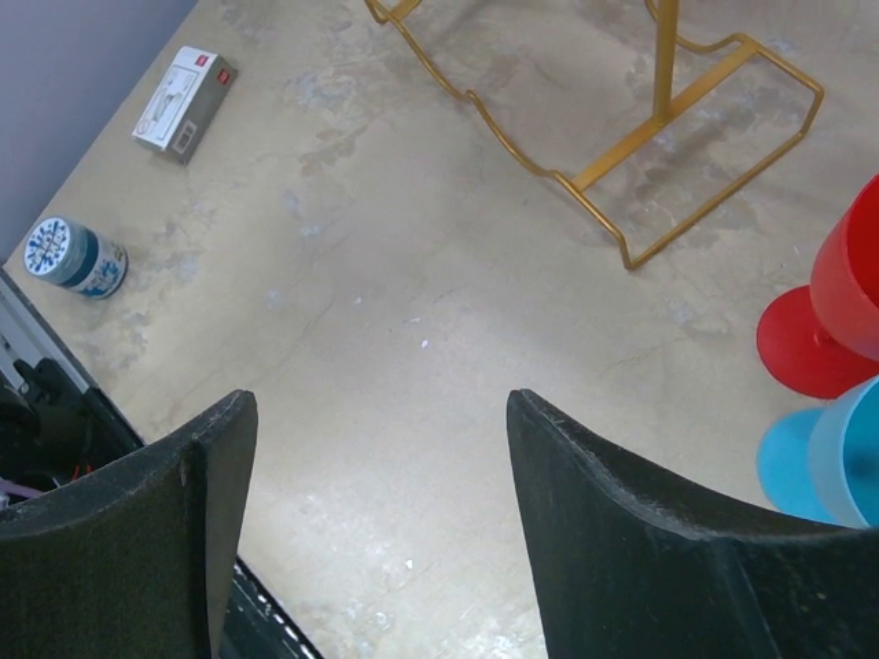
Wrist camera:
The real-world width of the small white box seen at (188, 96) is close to 6.1 centimeters.
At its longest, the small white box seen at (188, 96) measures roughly 11.3 centimeters.
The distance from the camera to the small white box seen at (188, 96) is 59.0 centimeters.
